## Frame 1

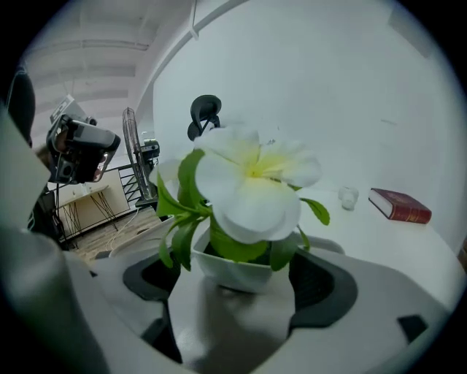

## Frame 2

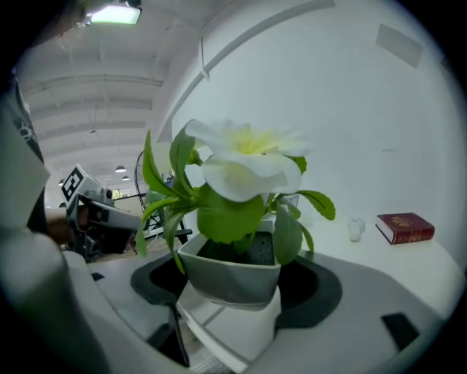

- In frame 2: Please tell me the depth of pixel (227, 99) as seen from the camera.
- about 27.5 inches
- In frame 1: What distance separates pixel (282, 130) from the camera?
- about 16.5 inches
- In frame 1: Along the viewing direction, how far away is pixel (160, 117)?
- about 42.4 inches
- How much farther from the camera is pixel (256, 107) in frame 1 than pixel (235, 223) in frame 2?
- 15.2 inches
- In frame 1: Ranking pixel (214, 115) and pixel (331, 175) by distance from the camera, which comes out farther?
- pixel (214, 115)
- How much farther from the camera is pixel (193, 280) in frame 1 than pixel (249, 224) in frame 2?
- 1.7 inches
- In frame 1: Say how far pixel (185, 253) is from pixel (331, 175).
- about 20.1 inches
